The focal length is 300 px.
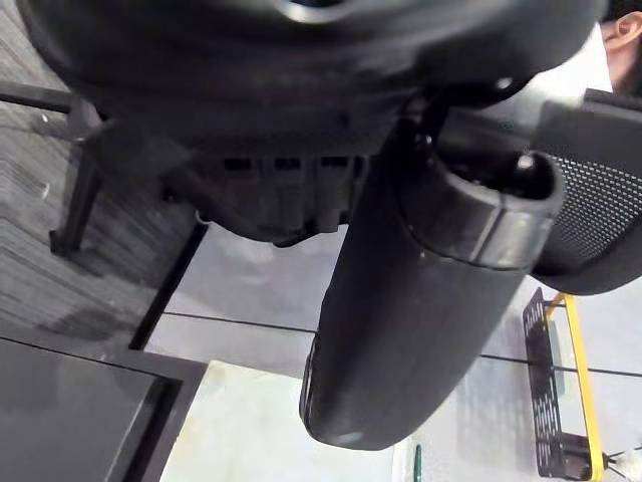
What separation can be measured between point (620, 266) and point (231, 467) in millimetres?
345

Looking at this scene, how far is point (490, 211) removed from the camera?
4.3 centimetres

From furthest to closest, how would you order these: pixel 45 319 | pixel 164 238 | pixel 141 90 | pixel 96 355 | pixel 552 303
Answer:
pixel 164 238
pixel 45 319
pixel 552 303
pixel 96 355
pixel 141 90

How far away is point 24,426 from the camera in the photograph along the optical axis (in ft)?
0.78

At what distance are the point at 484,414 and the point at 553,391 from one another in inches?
5.63

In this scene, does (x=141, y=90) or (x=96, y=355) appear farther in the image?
(x=96, y=355)

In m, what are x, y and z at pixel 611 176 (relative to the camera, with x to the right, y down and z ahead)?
(0.196, -0.054, 0.216)

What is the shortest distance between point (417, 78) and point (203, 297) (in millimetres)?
987

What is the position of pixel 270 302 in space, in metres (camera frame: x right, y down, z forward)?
(-0.183, 0.140, 0.850)

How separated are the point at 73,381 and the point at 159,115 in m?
0.31

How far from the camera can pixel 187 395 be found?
0.731ft

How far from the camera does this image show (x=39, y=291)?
25.11 inches

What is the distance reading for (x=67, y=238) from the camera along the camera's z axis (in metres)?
0.67

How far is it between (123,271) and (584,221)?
0.97 meters

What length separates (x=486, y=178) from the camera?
2.07 inches

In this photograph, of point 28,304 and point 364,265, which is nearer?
point 364,265

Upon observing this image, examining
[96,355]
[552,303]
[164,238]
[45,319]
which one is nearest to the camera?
[96,355]

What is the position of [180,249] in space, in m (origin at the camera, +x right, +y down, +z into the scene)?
(-0.522, -0.011, 1.019)

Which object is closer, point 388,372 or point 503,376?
point 388,372

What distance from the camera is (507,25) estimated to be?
39mm

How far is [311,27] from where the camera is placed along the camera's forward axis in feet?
0.13

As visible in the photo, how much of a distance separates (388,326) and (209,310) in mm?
929

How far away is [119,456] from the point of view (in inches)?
8.12
